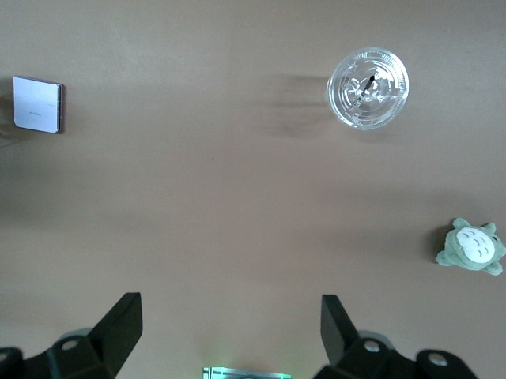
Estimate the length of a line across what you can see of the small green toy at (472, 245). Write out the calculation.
Real size: about 7.5 cm
Opposite edges: (468, 269), (476, 226)
Size in pixels = sqrt((476 - 468)^2 + (269 - 226)^2) = 44 px
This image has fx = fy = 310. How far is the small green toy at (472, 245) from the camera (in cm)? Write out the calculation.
Depth = focal length * real size / size in pixels = 310 * 7.5 / 44 = 52.8 cm
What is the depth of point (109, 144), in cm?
55.4
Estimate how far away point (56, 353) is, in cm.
10.1
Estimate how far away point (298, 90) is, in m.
0.52
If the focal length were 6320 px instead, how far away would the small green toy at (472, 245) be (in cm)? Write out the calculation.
Depth = focal length * real size / size in pixels = 6320 * 7.5 / 44 = 1077.3 cm
